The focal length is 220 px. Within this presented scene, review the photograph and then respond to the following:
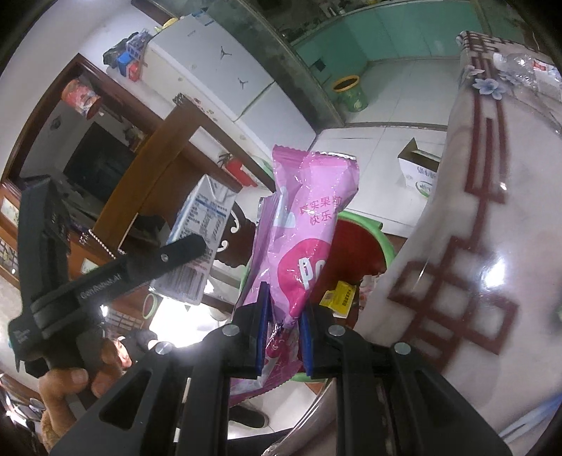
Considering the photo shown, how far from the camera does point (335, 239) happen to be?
369mm

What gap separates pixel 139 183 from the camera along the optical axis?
1.332 ft

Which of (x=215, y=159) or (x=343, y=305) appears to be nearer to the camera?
(x=343, y=305)

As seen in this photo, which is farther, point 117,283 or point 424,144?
point 424,144

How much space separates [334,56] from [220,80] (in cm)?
128.6

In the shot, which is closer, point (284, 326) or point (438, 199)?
point (284, 326)

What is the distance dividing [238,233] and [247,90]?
118.2 cm

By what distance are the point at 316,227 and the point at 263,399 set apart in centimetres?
123.2

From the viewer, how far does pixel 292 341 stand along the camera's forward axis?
105 mm

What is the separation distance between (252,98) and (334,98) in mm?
756

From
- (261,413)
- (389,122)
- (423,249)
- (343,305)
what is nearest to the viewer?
(423,249)

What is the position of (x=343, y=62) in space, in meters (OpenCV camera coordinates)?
(0.642, -1.725, 1.697)

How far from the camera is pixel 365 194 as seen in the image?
1.144 meters

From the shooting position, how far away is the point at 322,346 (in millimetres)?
71

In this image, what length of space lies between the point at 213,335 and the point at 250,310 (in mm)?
22

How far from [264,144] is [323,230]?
4.860 ft

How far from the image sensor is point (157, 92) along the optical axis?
1295 mm

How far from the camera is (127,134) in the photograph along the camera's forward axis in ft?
7.760

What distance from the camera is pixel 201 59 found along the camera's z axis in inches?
38.36

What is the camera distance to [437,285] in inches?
4.69

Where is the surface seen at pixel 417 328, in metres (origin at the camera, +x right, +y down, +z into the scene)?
(0.093, 0.067, 0.114)

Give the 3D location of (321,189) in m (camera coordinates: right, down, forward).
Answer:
(0.019, -0.018, 0.098)

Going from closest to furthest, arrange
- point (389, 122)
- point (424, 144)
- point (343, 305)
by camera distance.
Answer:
point (343, 305)
point (424, 144)
point (389, 122)
